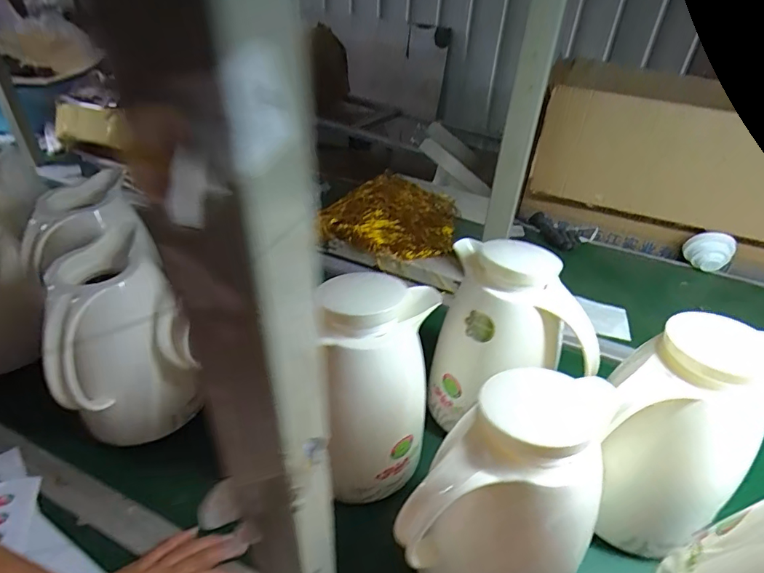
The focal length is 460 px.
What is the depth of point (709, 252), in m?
0.940
